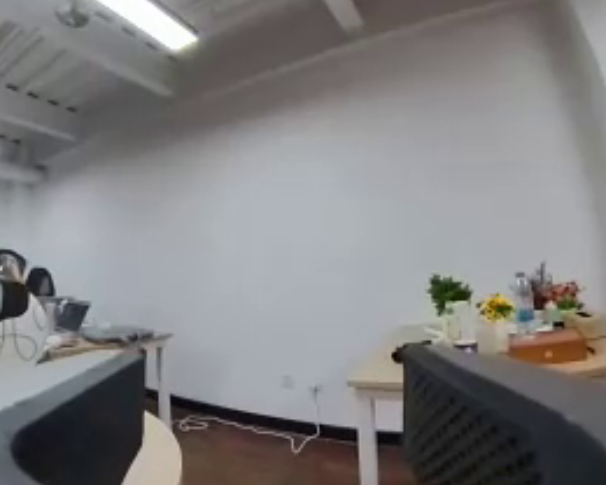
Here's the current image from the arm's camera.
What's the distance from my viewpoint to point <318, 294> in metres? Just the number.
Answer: 2.39
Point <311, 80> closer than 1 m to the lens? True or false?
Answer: false
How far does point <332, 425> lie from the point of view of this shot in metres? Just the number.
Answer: 2.35
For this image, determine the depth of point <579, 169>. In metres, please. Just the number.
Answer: 1.74
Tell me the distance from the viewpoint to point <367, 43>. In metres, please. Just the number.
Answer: 2.18
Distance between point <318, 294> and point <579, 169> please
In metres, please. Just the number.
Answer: 1.78
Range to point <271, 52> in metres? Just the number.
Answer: 2.44
